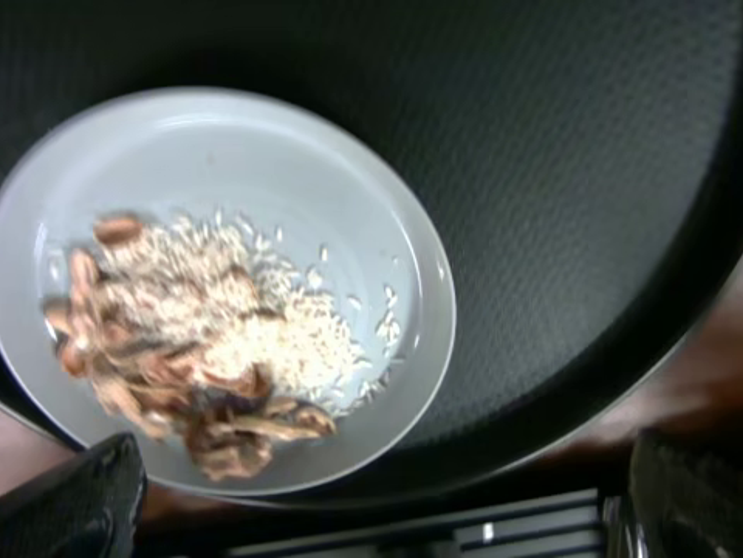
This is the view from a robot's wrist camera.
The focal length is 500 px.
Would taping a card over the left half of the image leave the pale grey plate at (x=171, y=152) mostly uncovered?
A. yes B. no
B
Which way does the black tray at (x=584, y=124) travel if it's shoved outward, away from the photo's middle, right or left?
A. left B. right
B
